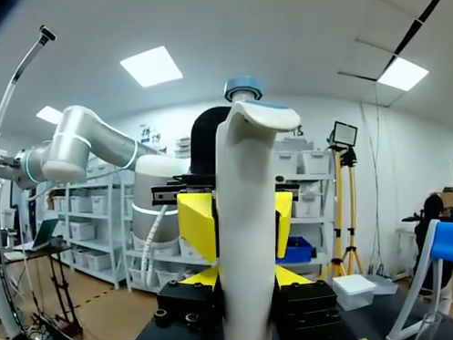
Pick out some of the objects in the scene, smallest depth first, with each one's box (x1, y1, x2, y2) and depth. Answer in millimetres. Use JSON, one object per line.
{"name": "white storage bin", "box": [333, 274, 376, 311], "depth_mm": 436}
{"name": "white storage bin", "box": [365, 274, 397, 295], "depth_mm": 468}
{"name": "yellow tripod", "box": [319, 148, 364, 279], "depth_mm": 1601}
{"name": "blue plastic bin", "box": [276, 236, 313, 263], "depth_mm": 1693}
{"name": "white storage bin", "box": [293, 193, 322, 218], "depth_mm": 1759}
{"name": "white storage bin", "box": [300, 151, 331, 174], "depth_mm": 1803}
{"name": "white storage bin", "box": [179, 237, 203, 261], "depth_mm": 1832}
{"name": "white storage bin", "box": [154, 269, 180, 287], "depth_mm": 1852}
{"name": "white storage bin", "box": [273, 151, 298, 175], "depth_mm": 1864}
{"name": "white storage bin", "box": [90, 195, 108, 215], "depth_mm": 1914}
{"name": "white storage bin", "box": [124, 195, 133, 217], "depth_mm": 1925}
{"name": "white metal shelf", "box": [68, 239, 120, 252], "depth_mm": 2000}
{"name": "white storage bin", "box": [87, 251, 111, 271], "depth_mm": 2009}

